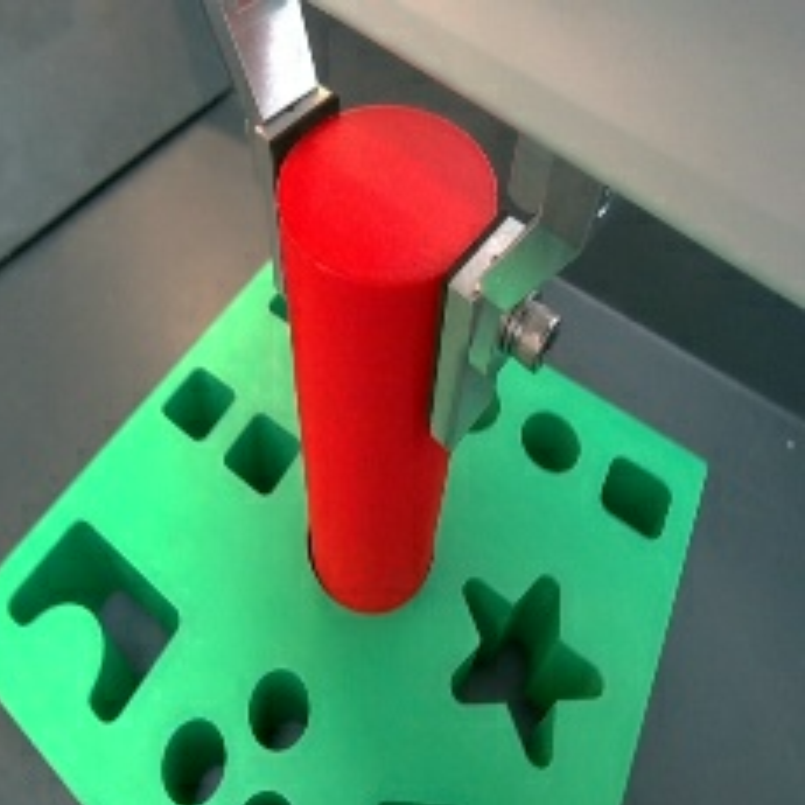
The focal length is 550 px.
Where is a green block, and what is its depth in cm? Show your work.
Position in the image: (120, 677)
Edge pixels: (43, 521), (637, 731)
Size in pixels = √((637 - 43)² + (731 - 521)²) = 630 px
Real size ≈ 23.8 cm
Distance from the camera = focal length × real size / size in pixels = 550 × 23.8 / 630 = 20.8 cm
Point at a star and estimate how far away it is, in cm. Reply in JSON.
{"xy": [519, 659], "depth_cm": 24.9}
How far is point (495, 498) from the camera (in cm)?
23.4
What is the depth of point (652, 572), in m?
0.219
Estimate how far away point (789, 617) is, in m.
0.263
